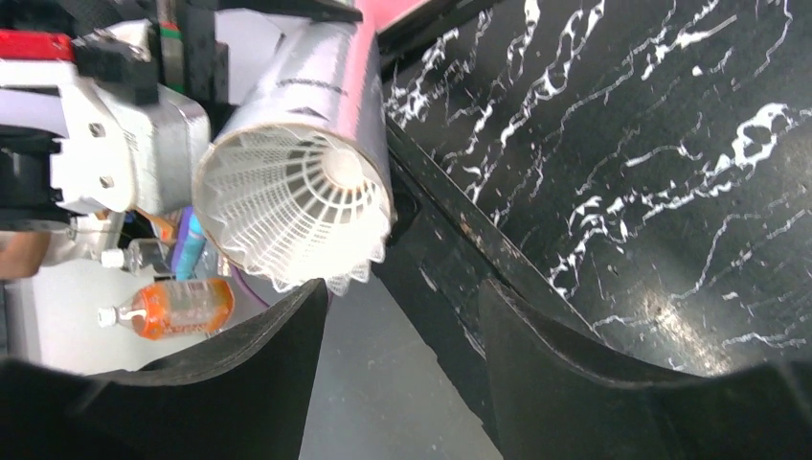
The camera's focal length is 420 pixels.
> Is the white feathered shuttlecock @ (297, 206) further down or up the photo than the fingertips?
up
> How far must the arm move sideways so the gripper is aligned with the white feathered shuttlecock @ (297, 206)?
left: 0.040 m
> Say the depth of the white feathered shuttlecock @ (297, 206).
0.158 m
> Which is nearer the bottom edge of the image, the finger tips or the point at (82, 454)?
the point at (82, 454)
